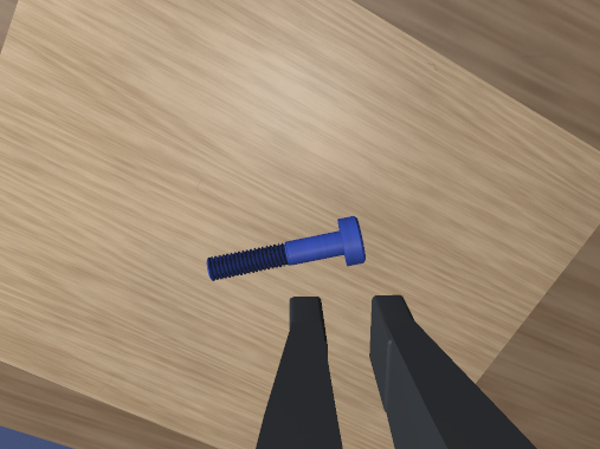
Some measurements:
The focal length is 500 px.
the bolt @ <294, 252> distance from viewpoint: 0.232 m
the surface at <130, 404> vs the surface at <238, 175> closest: the surface at <238, 175>
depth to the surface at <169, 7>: 0.212 m
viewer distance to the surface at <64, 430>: 0.283 m
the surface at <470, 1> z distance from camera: 0.214 m
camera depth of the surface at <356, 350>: 0.269 m
